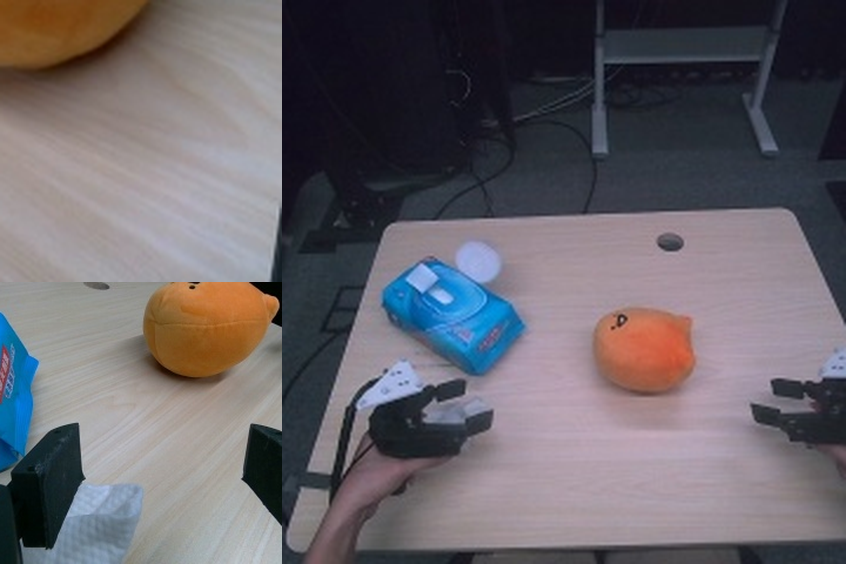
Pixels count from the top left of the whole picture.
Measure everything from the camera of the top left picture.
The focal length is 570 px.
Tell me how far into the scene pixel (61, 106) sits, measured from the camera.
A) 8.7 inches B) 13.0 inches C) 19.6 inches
A

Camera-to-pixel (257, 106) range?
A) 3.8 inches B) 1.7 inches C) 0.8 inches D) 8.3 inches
D

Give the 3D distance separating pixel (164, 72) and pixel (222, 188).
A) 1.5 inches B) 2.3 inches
B

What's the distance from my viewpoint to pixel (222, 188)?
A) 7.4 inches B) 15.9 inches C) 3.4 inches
A

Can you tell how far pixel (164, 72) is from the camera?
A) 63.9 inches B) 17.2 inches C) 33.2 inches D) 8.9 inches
D

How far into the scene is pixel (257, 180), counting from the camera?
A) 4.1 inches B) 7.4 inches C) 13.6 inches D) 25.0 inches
B

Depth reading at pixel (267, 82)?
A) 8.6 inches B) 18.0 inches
A

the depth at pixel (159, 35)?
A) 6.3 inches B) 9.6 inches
B

